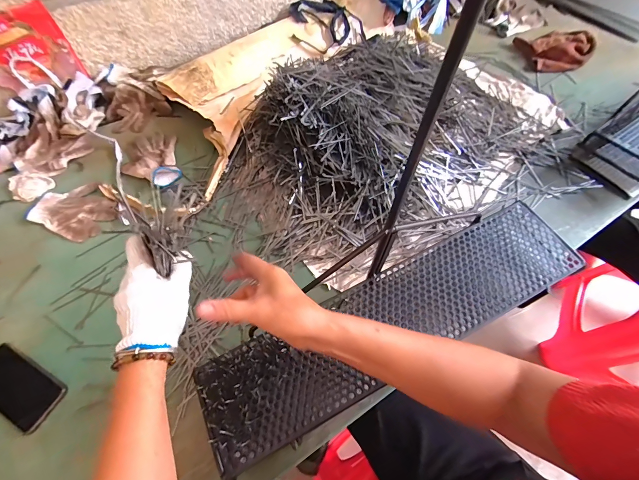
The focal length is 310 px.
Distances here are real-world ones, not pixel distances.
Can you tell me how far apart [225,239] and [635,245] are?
958mm

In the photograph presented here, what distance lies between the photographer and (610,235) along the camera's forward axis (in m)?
0.770

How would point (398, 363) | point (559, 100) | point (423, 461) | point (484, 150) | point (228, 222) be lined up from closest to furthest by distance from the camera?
point (398, 363)
point (423, 461)
point (228, 222)
point (484, 150)
point (559, 100)

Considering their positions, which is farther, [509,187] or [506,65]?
[506,65]

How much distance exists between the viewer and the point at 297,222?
643mm

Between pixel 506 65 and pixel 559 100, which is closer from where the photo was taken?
pixel 559 100

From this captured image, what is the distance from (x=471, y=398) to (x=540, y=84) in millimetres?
988

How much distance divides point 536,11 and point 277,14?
903 millimetres

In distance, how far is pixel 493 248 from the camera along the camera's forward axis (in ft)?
1.725

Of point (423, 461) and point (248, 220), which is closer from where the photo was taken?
point (423, 461)

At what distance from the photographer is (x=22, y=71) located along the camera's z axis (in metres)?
0.780

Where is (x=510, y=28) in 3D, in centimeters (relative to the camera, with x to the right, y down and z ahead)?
(63.3, -69.9, 102.4)

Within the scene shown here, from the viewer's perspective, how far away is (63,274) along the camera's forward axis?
0.626 m

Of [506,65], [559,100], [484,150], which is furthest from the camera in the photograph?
[506,65]

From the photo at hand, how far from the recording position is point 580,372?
1.001 meters

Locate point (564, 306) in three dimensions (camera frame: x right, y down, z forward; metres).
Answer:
(0.840, 0.226, 1.061)

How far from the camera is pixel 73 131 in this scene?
30.51 inches

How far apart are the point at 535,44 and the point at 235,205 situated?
1.018 m

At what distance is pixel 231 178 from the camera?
0.728m

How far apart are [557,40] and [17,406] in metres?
1.542

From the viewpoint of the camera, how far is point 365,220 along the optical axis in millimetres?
642

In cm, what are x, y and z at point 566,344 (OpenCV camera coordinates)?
(80.7, 34.2, 101.4)

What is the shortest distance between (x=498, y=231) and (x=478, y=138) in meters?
0.322
